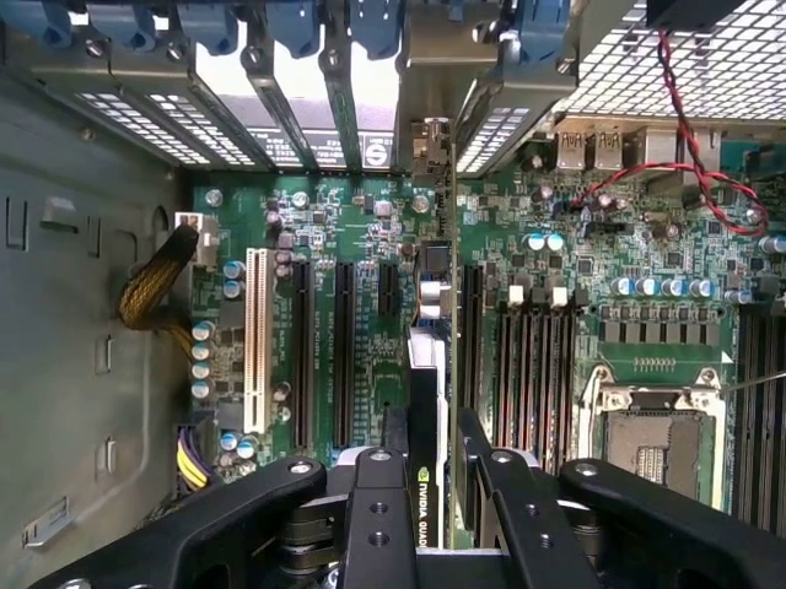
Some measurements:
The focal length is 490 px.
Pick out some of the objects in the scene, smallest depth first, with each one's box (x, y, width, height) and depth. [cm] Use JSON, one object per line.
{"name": "blue plastic latch", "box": [87, 4, 69, 48], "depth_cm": 11.3}
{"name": "blue plastic latch", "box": [265, 0, 56, 59], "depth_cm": 11.3}
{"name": "blue plastic latch", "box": [350, 0, 54, 60], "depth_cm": 11.4}
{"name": "blue plastic latch", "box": [515, 0, 55, 64], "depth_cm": 11.4}
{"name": "blue plastic latch", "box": [178, 4, 60, 51], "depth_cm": 11.5}
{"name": "metal slot cover", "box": [23, 497, 49, 52], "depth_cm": 14.3}
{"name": "black yellow cable bundle", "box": [119, 225, 80, 131], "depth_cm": 16.8}
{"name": "black yellow cable bundle", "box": [176, 428, 35, 64], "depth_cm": 19.8}
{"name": "green motherboard", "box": [192, 168, 584, 340], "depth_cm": 23.5}

